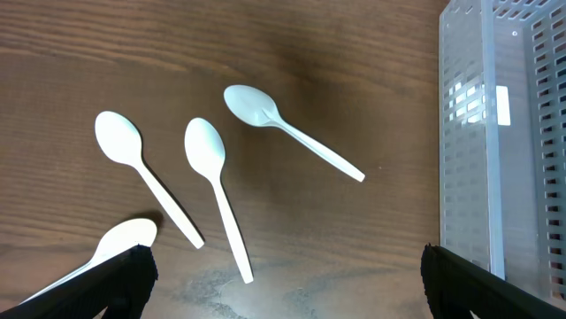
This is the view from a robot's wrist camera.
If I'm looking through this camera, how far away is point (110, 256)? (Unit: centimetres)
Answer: 26.0
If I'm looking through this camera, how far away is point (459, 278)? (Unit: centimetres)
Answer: 7.5
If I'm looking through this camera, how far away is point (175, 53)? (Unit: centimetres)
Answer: 30.4
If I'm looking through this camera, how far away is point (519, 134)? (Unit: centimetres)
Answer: 30.7
